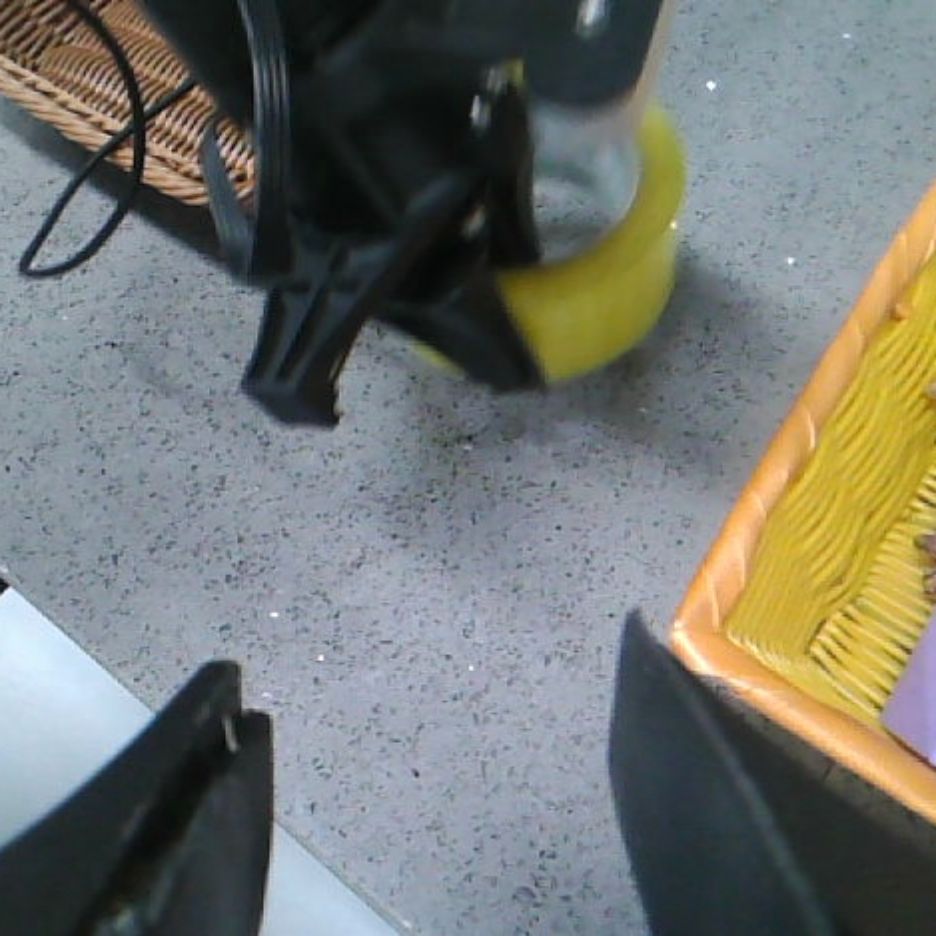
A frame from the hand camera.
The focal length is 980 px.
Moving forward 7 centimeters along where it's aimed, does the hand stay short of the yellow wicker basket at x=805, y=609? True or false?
True.
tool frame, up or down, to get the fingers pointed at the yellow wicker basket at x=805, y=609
Down.
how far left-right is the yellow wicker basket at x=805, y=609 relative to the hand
12 centimeters right.
